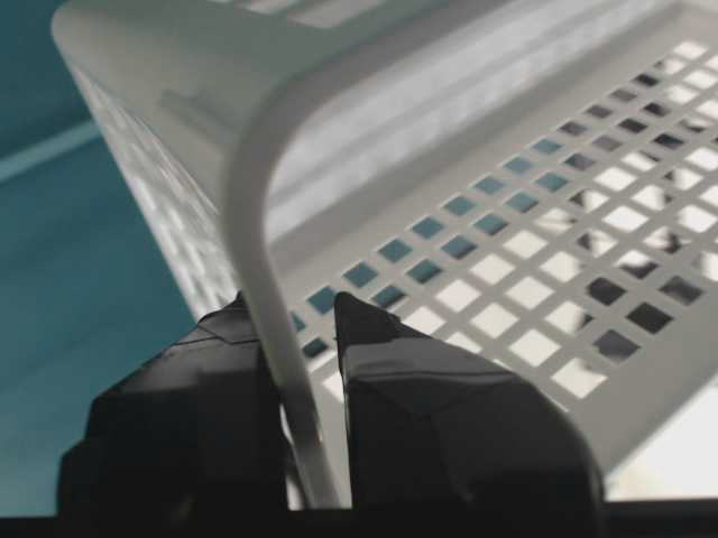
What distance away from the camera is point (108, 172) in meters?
0.542

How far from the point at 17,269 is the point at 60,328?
65 millimetres

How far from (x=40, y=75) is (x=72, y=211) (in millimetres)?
135

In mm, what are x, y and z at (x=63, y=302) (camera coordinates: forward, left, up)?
(577, 227, -29)

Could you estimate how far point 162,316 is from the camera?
635 mm

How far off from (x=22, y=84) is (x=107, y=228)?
17.2cm

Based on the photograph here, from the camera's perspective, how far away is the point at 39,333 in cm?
57.0

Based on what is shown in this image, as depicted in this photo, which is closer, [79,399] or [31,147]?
[31,147]

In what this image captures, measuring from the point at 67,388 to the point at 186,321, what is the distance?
0.385 feet

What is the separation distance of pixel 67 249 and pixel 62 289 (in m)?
0.034

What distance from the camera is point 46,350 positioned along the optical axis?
1.891ft

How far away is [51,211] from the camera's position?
53.3 centimetres

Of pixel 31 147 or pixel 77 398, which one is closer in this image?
pixel 31 147

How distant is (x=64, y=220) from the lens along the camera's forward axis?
21.51 inches

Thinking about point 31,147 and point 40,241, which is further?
point 40,241

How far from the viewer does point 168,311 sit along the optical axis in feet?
2.091

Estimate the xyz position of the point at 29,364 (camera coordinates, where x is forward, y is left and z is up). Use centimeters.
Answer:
(56.8, 25.1, -7.9)

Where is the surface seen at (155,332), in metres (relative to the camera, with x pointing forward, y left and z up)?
(0.635, 0.168, -0.059)

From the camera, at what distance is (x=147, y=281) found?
2.026 feet

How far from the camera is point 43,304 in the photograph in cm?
56.6

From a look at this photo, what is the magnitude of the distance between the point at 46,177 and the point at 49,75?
0.096m
